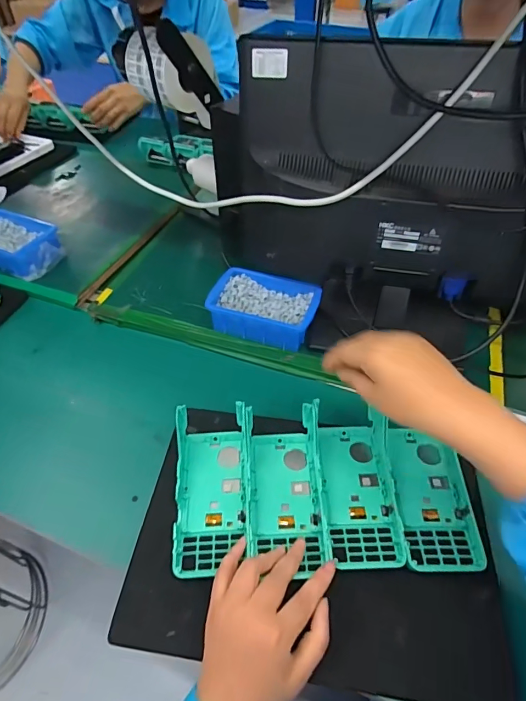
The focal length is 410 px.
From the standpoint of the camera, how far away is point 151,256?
0.73m

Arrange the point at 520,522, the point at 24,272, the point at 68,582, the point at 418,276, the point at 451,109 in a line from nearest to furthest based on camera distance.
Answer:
the point at 520,522 → the point at 451,109 → the point at 418,276 → the point at 24,272 → the point at 68,582

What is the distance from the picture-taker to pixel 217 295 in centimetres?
58.4

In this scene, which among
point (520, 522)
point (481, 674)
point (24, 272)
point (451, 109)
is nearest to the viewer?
point (520, 522)

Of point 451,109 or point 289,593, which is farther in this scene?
point 451,109

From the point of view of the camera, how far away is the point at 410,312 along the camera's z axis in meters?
0.56

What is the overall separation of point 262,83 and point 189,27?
86.8 cm

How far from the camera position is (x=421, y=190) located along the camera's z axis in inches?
18.35

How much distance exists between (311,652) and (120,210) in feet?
2.67

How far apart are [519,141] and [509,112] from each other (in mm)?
31

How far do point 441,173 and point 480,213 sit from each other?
65 mm

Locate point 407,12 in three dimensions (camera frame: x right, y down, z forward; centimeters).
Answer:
(30.7, -71.8, 87.0)

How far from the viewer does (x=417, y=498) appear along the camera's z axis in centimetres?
43.5

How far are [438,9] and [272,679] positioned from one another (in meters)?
1.16

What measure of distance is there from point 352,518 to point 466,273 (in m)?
0.34

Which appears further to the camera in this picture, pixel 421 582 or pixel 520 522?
pixel 421 582

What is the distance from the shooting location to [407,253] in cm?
51.1

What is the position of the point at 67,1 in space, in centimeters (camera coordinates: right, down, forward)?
(-53.7, -96.0, 112.7)

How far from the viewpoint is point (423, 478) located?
44.9 centimetres

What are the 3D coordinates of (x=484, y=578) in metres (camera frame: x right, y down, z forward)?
(0.207, 0.213, 0.383)

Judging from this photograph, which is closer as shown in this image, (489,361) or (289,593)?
(289,593)

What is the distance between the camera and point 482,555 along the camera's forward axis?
388 mm

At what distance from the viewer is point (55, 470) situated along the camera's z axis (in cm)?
69.0
